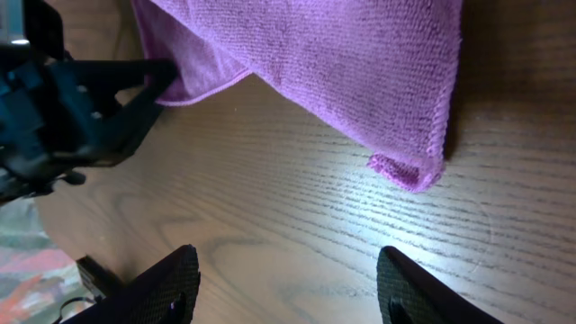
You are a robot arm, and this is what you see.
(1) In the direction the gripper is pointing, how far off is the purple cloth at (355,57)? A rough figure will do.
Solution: 6 cm.
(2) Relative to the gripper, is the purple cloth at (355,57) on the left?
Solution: No.
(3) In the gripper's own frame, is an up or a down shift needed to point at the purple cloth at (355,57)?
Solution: Up.
